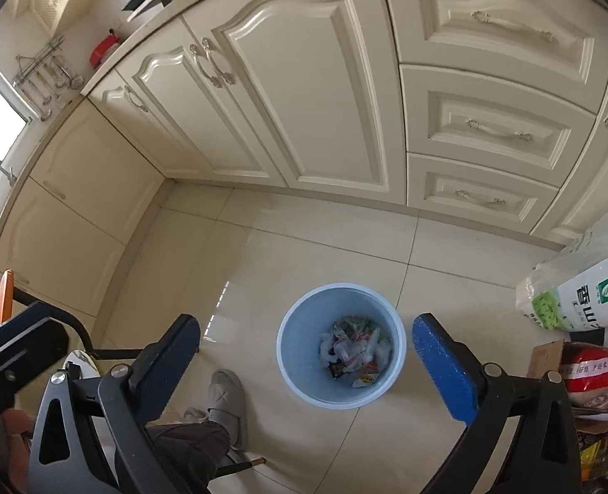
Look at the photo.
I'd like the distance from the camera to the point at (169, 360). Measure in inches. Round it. 3 in
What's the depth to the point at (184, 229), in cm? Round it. 107 cm
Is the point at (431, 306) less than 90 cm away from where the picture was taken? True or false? true
